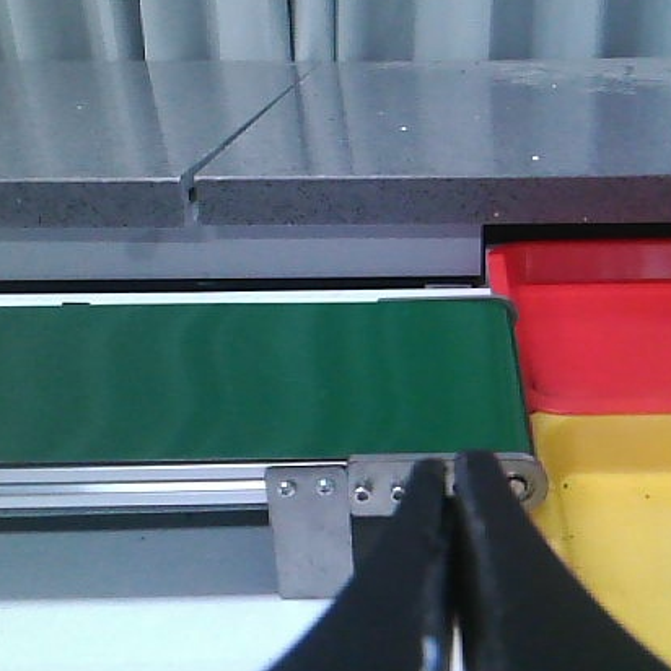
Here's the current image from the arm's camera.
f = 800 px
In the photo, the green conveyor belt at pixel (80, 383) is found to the left of the gripper.
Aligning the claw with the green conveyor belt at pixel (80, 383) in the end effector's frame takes 7.1 inches to the left and 4.0 inches down.
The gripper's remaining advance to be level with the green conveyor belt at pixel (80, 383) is 9.7 inches.
